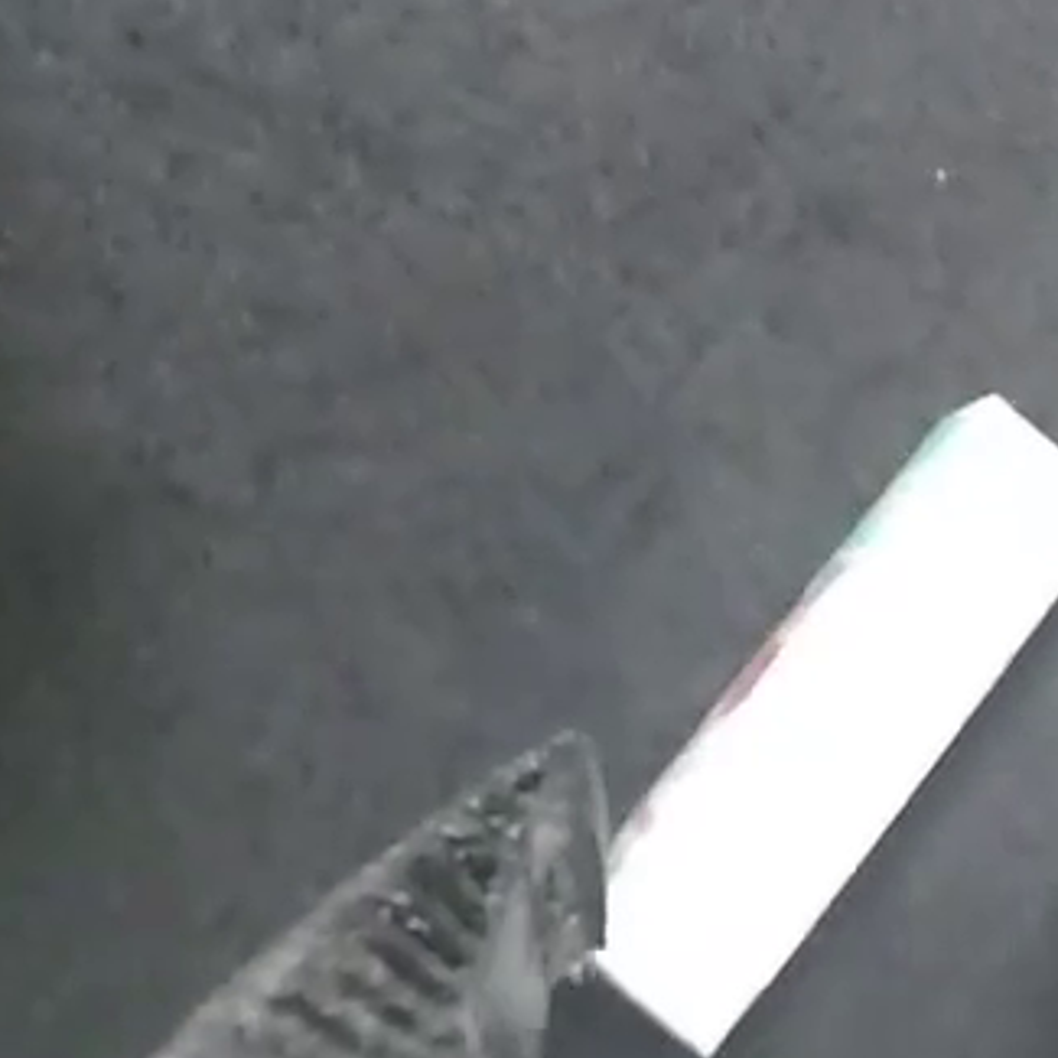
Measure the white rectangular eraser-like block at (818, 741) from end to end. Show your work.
Physical size ≈ 7.1 cm
Edges: (630, 993), (1046, 438)
Size in pixels = √((1046 − 630)² + (993 − 438)²) = 694 px
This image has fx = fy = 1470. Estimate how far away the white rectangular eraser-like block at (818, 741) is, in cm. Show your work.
Depth = focal length × physical size / size in pixels = 1470 × 7.1 / 694 = 15.0 cm
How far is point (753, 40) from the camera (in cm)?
15.7
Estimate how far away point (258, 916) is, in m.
0.15
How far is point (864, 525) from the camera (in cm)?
15.6
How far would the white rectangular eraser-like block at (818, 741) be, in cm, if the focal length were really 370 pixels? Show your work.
Depth = focal length × physical size / size in pixels = 370 × 7.1 / 694 = 3.8 cm
